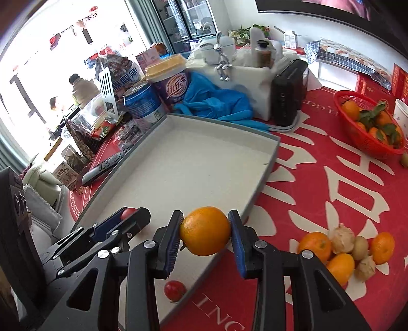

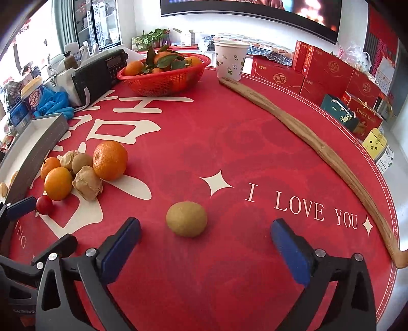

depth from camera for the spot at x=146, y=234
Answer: 10.9 cm
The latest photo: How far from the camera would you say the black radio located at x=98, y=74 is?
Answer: 22.5 cm
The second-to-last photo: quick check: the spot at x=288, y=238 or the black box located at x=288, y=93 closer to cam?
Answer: the spot at x=288, y=238
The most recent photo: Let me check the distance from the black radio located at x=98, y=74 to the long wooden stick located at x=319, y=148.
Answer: 41.5 cm
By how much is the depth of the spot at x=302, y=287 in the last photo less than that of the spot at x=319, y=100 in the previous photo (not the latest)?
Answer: 17.4 cm
